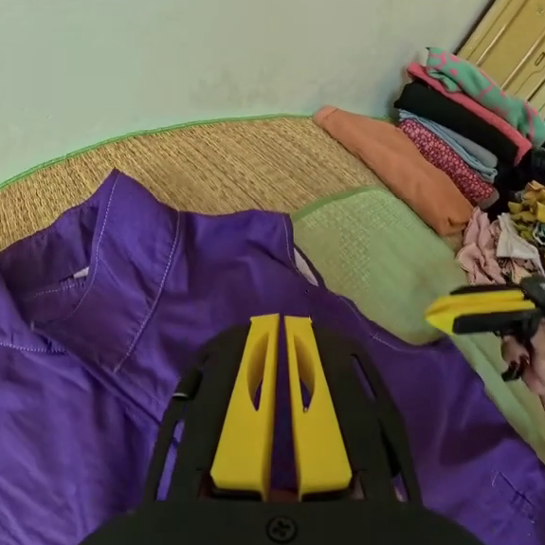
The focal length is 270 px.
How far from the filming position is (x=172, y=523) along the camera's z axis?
0.04 meters

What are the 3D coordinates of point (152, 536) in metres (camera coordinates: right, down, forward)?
(-0.027, 0.054, 0.034)

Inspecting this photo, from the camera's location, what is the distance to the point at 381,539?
33 millimetres

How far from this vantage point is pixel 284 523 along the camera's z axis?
0.128 feet

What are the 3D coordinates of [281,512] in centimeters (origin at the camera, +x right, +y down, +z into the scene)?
(0.2, 5.0, 4.1)

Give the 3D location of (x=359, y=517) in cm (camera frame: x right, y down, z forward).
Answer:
(1.9, 5.0, 3.8)

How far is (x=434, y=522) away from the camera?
0.110 feet

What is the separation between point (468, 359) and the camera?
42.1 centimetres

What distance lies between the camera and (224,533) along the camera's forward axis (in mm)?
36

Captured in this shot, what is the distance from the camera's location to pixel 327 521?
38mm

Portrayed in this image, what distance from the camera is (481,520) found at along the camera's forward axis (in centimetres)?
22.3

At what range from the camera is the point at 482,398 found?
382 millimetres
